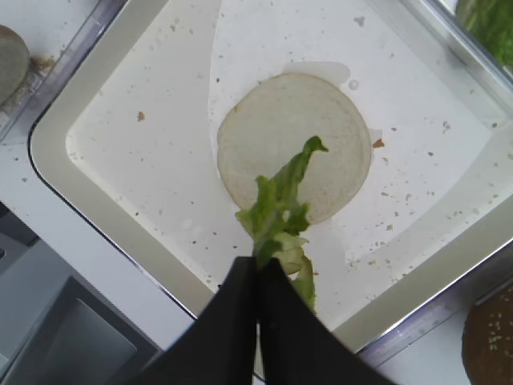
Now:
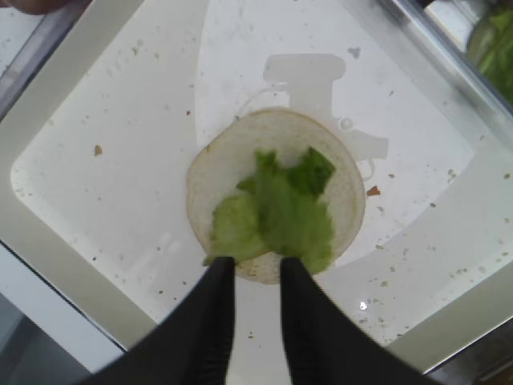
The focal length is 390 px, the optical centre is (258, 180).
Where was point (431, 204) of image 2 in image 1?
[429, 153]
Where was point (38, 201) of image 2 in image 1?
[89, 163]
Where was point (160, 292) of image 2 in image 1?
[194, 242]
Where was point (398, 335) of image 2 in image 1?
[403, 275]
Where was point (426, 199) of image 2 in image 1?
[424, 148]
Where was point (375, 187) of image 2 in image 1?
[380, 140]
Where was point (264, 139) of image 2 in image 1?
[284, 99]
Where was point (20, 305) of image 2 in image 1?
[70, 258]
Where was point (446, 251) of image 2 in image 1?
[443, 195]
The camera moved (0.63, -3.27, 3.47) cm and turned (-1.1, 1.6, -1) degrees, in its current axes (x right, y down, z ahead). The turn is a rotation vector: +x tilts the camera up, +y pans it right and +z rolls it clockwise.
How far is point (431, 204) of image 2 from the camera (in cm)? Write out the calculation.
In image 1: (429, 153)
Lens distortion: small
Without the rotation = (429, 153) rotated by (1.1, -1.6, 1) degrees = (417, 149)
Shift in y = 149 - 204 = -55 px
Pixels from centre = 149 - 180 = -31 px
Depth = (focal length * move down - pixels from centre * move ahead) / shift = (390 * (-3.27) - (-31) * 3.47) / (-55) = (-1275.3 - (-107.57)) / (-55) = -1167.73 / (-55) = 21.2 cm
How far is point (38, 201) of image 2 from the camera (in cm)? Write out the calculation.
In image 1: (89, 163)
Lens distortion: small
Without the rotation = (89, 163) rotated by (1.1, -1.6, 1) degrees = (76, 152)
Shift in y = 152 - 201 = -49 px
Pixels from centre = 152 - 180 = -28 px
Depth = (focal length * move down - pixels from centre * move ahead) / shift = (390 * (-3.27) - (-28) * 3.47) / (-49) = (-1275.3 - (-97.16)) / (-49) = -1178.14 / (-49) = 24.0 cm
